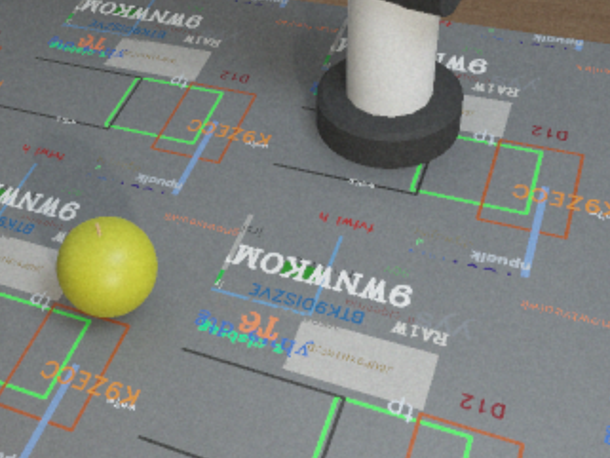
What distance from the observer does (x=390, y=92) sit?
2.352 feet

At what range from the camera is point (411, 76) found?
71.0cm

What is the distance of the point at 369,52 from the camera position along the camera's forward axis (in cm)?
69.7

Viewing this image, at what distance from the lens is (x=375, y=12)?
2.197 feet

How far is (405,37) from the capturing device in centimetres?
68.3

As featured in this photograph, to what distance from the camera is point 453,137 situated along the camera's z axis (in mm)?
753
